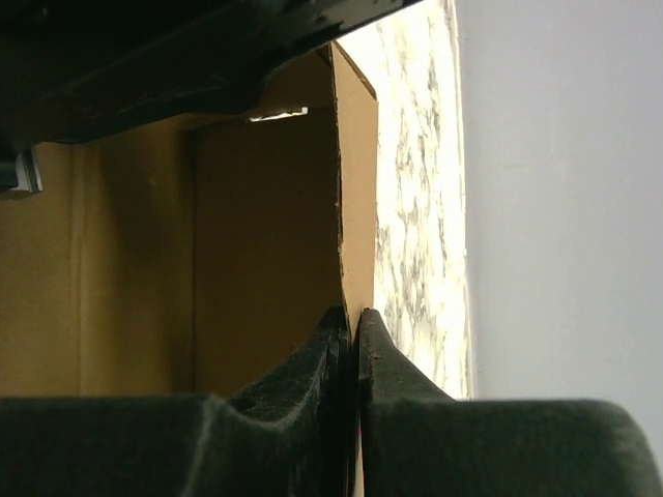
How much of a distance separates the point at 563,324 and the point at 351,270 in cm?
51.2

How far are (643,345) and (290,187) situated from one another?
51.3 centimetres

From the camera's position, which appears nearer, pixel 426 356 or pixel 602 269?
pixel 426 356

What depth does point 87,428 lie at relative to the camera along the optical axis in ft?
0.110

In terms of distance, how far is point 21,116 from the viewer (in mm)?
71

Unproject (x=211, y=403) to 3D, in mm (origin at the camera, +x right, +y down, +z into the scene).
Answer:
(-9, 11, 34)

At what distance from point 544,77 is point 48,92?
56.1cm

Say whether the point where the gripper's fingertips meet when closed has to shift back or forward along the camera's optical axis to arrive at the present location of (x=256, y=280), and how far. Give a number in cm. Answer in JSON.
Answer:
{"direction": "forward", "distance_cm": 4.2}

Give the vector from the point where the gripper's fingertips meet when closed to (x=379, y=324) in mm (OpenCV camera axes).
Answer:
(4, 0, -33)

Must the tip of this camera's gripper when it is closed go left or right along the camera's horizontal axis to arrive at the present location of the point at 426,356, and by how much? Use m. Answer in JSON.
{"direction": "right", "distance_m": 0.088}

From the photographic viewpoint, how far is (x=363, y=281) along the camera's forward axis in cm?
13.6

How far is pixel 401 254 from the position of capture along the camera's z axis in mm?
400

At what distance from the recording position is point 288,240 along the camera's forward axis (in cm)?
18.1

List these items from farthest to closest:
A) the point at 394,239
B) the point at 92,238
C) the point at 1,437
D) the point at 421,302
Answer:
the point at 421,302
the point at 394,239
the point at 92,238
the point at 1,437

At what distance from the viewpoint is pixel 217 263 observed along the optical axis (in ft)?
0.659

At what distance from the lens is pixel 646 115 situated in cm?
45.7

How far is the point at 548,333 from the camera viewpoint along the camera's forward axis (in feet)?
1.809

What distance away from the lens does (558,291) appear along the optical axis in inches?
21.10

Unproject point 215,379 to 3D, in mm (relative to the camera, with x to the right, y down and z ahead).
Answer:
(-50, 58, 204)

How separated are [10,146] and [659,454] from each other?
0.668 m

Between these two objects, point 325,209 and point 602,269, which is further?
point 602,269

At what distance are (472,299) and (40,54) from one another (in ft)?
1.917

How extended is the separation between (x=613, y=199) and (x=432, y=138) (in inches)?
8.93

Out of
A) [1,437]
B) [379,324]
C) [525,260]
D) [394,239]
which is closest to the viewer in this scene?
[1,437]

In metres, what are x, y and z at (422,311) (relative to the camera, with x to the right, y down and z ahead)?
(0.091, 0.062, 0.443)

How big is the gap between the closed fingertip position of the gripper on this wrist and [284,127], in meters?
0.076

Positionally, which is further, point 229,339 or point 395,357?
point 229,339
